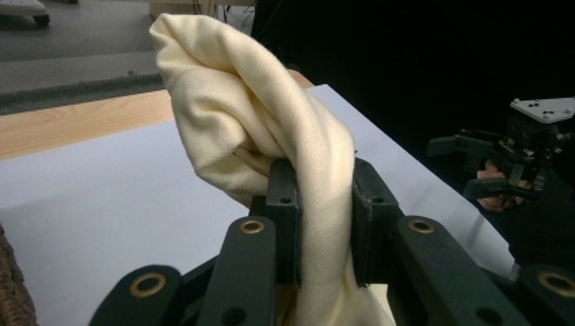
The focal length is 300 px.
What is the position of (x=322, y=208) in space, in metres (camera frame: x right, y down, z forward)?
(0.010, 0.013, 0.083)

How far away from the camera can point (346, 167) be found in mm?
91

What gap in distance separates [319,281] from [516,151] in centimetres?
38.5

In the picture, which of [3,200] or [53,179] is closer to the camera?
[3,200]

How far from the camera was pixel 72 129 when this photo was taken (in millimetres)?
392

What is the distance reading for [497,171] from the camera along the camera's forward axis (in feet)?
1.233

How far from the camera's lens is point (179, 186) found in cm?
36.8

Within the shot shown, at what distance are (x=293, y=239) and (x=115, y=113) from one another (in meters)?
0.456

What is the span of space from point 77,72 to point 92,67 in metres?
0.077

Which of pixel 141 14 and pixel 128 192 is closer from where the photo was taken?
pixel 128 192

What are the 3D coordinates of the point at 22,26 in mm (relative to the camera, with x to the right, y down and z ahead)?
(-1279, -657, 1411)

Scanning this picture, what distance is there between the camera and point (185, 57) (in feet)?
0.309

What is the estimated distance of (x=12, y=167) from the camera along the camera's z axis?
0.313 metres

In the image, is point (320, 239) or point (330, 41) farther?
point (330, 41)

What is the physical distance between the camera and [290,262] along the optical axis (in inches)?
3.07

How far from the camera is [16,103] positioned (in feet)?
3.675

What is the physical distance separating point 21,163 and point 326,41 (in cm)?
132.7

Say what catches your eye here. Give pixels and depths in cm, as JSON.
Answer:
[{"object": "cream garment", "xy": [250, 114], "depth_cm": 9.3}]
